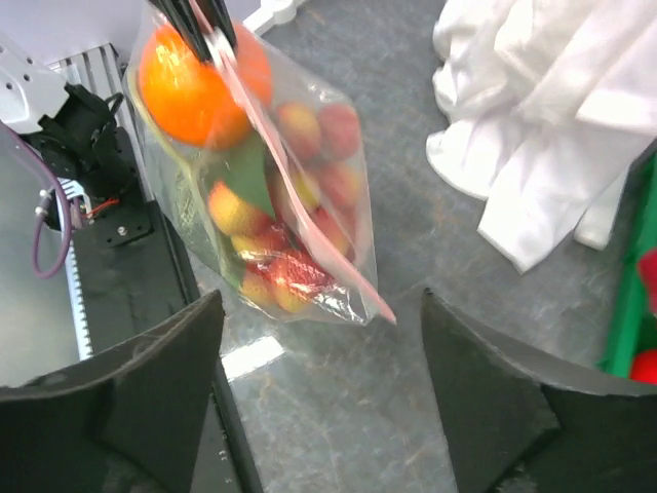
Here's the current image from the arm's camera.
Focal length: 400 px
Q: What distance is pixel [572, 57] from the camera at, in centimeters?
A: About 26.4 centimeters
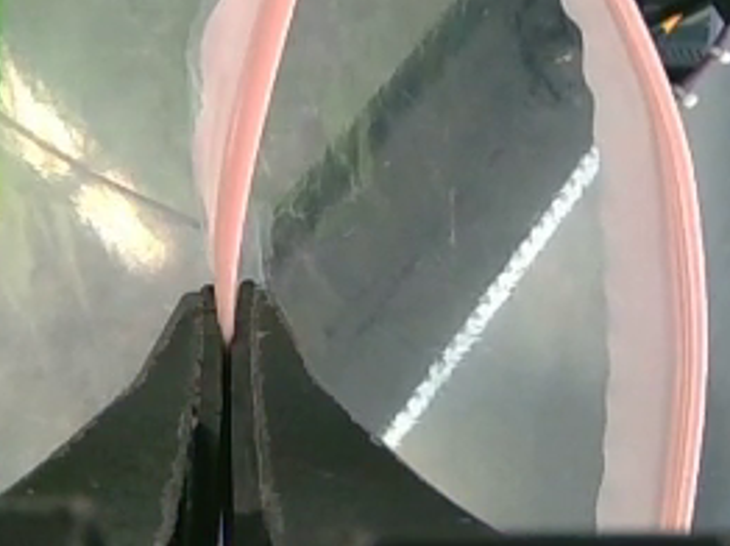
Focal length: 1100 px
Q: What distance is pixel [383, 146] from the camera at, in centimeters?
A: About 54.0 centimeters
